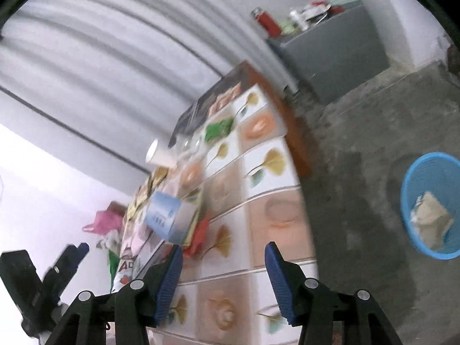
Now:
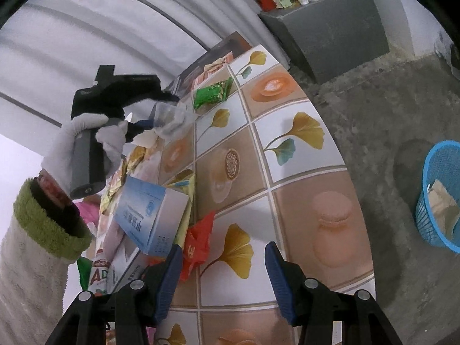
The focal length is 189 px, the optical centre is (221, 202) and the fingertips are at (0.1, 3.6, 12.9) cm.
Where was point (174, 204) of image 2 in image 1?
[186, 212]
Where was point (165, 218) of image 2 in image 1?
[179, 221]
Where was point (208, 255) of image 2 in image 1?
[205, 245]
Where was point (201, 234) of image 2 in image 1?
[201, 229]
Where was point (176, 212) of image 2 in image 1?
[187, 217]
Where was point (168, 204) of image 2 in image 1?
[182, 212]
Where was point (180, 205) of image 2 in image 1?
[190, 213]
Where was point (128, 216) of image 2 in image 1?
[155, 218]
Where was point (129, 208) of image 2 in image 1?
[156, 213]
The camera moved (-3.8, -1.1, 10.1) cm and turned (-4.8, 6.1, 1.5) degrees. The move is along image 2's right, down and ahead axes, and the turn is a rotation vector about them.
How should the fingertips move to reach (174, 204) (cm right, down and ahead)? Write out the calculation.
Match in image 1: (186, 212)
Lens distortion: small
Without the rotation = (186, 212) rotated by (4.8, -6.1, -1.5) degrees = (165, 197)
Disparity in x = 165 - 174 = -9 px, too small to triangulate
Estimated depth ≈ 17.8 cm
Right of the camera ≈ -4.6 cm
Down from the camera ≈ 0.3 cm
Offset = (right, down, depth) - fingertips = (-4.6, 0.3, 17.8) - (0.1, 3.6, 12.9) = (-4.7, -3.3, 4.9) cm
Between the fingers? no
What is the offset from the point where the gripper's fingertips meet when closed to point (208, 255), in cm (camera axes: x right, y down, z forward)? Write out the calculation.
Match in image 1: (205, 245)
Lens distortion: small
Without the rotation = (205, 245) rotated by (4.8, -6.1, -1.5) degrees = (186, 230)
Disparity in y = 230 - 255 = -25 px
Pixels from centre = 230 - 202 = 28 px
Depth = (focal length * move down - pixels from centre * move ahead) / disparity = (189 * (-1.1) - 28 * 10.1) / (-25) = (-207.9 - 282.8) / (-25) = -490.7 / (-25) = 19.6 cm
Right of the camera ≈ -1.4 cm
Down from the camera ≈ 5.7 cm
Offset = (right, down, depth) - fingertips = (-1.4, 5.7, 19.6) - (0.1, 3.6, 12.9) = (-1.5, 2.1, 6.7) cm
Between the fingers? no
